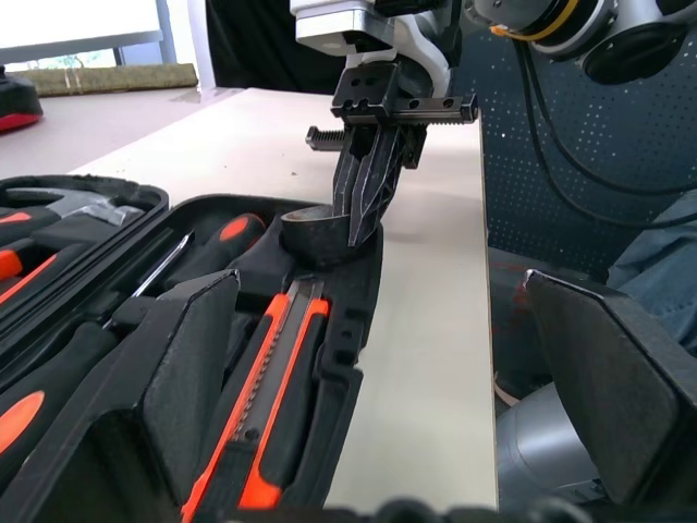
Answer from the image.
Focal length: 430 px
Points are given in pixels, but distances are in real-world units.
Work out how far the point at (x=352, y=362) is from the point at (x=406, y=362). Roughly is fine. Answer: 4 cm
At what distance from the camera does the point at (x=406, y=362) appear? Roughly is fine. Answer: 21 cm
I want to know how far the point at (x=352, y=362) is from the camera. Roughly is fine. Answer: 18 cm
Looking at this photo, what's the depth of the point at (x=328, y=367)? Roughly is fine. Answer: 17 cm
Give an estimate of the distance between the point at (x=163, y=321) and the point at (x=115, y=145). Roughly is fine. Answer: 47 cm
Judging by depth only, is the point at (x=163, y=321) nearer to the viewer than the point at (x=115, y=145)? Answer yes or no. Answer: yes
